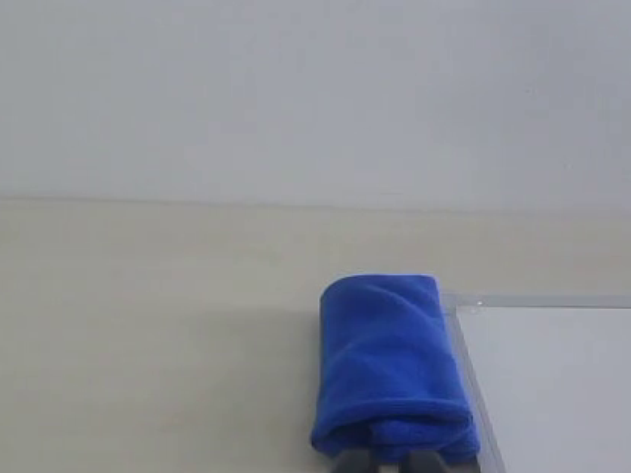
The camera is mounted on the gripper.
The blue cloth is roughly 7.9 cm across.
The distance between the lens and the blue cloth is 39.4 cm.
